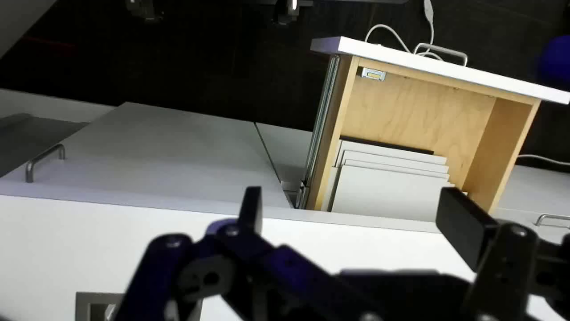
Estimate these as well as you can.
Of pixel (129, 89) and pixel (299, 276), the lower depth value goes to pixel (299, 276).
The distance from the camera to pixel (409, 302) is 8 cm.
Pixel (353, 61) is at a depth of 51 cm.
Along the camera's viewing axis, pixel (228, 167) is 66 cm out.
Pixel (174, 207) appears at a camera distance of 44 cm.
